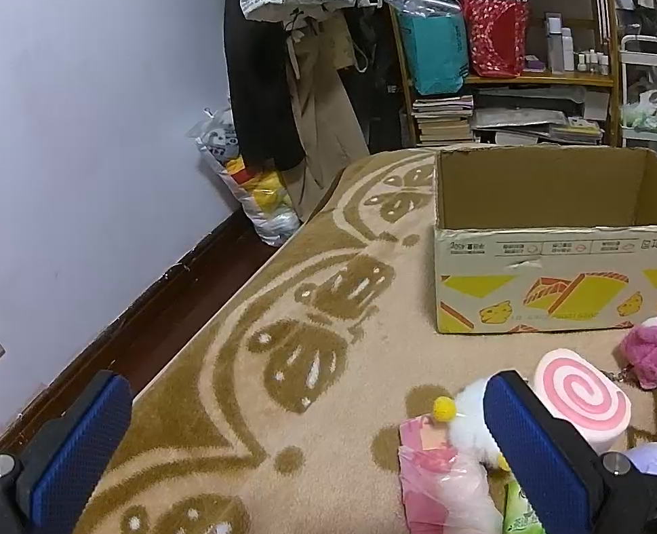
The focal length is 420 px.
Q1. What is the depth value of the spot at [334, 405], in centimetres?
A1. 32.2 cm

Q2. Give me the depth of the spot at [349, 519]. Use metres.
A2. 0.239 m

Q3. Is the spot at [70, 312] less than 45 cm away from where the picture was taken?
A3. Nope

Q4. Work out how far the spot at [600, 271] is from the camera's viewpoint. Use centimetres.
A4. 28.1 cm

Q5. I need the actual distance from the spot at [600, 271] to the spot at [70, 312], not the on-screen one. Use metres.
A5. 1.130 m

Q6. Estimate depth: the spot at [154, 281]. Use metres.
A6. 1.212 m

